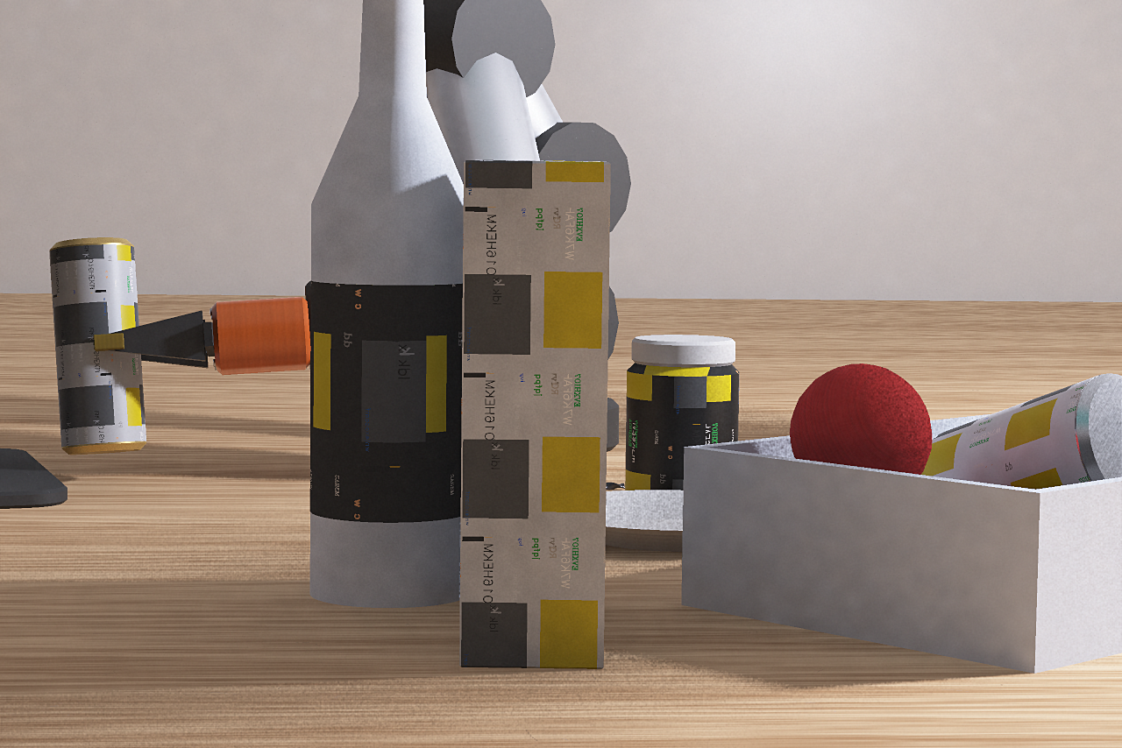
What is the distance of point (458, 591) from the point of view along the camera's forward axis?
3.773 ft

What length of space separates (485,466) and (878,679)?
0.596ft

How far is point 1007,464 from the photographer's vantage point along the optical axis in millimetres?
1179

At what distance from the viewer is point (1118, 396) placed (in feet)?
3.839

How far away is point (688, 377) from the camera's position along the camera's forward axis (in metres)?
1.435

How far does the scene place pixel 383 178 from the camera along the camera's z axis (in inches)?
43.98

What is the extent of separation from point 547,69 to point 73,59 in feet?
6.584

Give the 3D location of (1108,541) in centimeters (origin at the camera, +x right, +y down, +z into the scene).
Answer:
(23.2, 7.1, 103.3)

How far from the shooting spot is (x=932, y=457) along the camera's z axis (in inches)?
48.17

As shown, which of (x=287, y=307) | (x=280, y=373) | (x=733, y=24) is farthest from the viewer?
(x=733, y=24)

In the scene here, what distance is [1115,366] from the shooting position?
2.521 metres

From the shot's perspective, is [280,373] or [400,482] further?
[280,373]

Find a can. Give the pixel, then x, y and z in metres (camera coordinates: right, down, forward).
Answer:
(88,372), at (-0.295, -0.001, 1.517)

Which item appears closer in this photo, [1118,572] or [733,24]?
[1118,572]

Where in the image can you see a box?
[534,413]

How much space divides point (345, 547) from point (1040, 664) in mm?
326

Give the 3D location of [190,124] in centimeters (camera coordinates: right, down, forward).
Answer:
(-54.2, -36.5, 356.4)

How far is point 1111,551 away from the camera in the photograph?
1036mm

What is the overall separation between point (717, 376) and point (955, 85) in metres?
2.299
